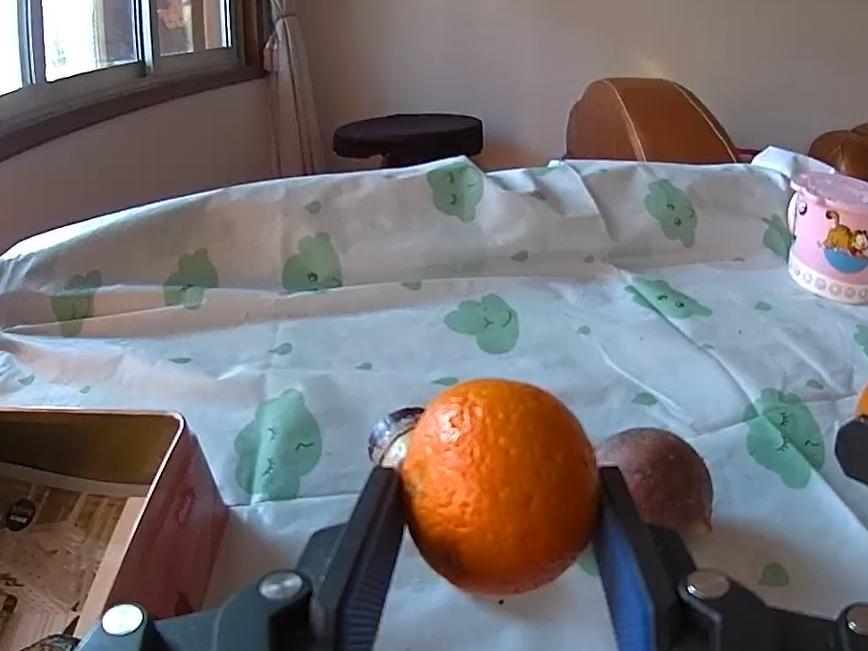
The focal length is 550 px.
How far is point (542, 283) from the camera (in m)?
0.377
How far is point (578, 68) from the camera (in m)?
2.206
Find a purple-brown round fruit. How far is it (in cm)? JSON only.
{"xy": [671, 488], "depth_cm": 16.3}
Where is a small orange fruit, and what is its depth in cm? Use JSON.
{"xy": [498, 472], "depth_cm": 9.7}
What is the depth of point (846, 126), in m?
2.168
